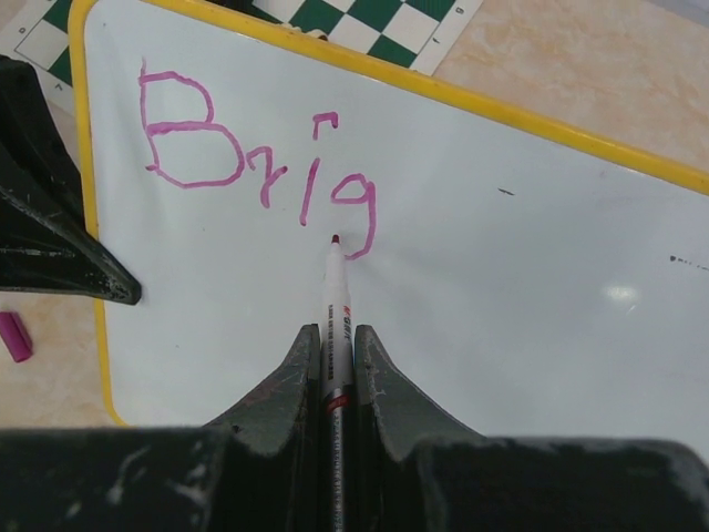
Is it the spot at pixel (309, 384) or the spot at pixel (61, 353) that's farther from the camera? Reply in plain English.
I'd go with the spot at pixel (61, 353).
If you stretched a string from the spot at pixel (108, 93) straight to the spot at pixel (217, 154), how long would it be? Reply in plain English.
My estimate is 1.9 in.
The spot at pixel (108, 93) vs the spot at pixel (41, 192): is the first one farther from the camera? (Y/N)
N
